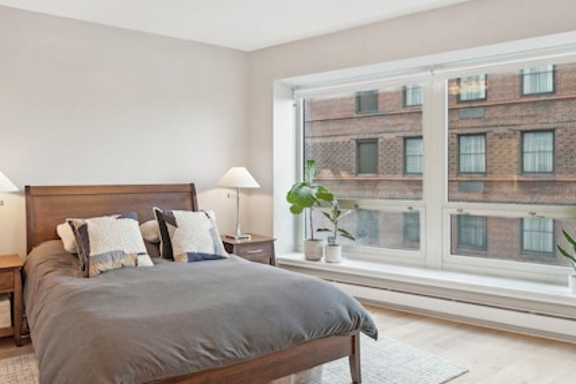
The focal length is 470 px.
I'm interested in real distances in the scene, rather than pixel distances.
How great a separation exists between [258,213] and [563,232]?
111 inches

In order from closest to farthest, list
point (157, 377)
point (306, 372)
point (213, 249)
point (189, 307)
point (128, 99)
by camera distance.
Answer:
point (157, 377), point (189, 307), point (306, 372), point (213, 249), point (128, 99)

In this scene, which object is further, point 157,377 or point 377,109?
point 377,109

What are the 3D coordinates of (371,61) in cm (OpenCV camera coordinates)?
(76, -121, 435)

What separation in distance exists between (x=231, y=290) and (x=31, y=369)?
1.44 meters

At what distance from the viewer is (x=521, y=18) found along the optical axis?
358 centimetres

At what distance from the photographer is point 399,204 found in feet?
15.3

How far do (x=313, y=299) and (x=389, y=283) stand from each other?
192 centimetres

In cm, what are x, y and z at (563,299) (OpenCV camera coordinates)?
(194, 76, 353)

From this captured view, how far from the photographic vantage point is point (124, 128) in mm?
4269

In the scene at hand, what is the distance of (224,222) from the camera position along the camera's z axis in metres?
5.10

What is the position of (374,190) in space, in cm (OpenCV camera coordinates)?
(87, -2, 487)

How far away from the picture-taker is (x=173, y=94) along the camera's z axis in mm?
4619

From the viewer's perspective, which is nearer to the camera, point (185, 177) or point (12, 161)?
point (12, 161)

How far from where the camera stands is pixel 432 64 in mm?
4314

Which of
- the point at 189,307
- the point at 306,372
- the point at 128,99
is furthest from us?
the point at 128,99

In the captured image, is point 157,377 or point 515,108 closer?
point 157,377

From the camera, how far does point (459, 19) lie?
3852 mm

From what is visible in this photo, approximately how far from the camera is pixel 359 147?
4992 millimetres

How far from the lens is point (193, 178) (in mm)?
4801

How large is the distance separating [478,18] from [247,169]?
2.72 m

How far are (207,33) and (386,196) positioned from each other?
239 cm

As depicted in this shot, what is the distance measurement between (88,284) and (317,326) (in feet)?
4.33
